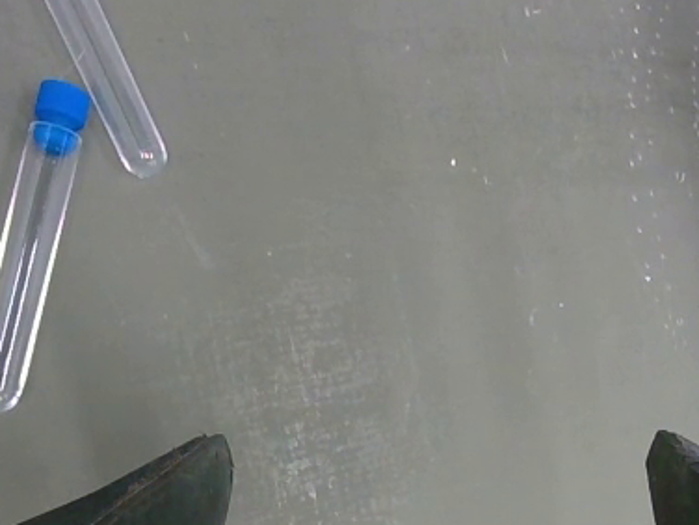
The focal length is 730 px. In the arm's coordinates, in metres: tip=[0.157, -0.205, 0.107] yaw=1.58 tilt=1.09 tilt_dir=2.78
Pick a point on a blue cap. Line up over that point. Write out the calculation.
Blue cap: pixel (64, 103)
Where the gripper would land: (268, 447)
Gap right in the picture ~ -0.064 m
Gap up in the picture ~ 0.091 m
Picture right, in the arm's axes = (cos(yaw), sin(yaw)) = (cos(1.58), sin(1.58)) = (-0.009, 1.000)
Picture up, in the arm's axes = (-sin(yaw), cos(yaw)) = (-1.000, -0.009)
Move = gap right * picture right + gap up * picture up = -0.064 * (-0.009, 1.000) + 0.091 * (-1.000, -0.009) = (-0.090, -0.065) m
Goal = tip + move = (0.157, -0.205) + (-0.090, -0.065) = (0.067, -0.270) m
Distance to move = sqrt((-0.090)**2 + (-0.065)**2) = 0.111 m
Lined up before moving (within 0.02 m)? 0.111 >= 0.02, so no
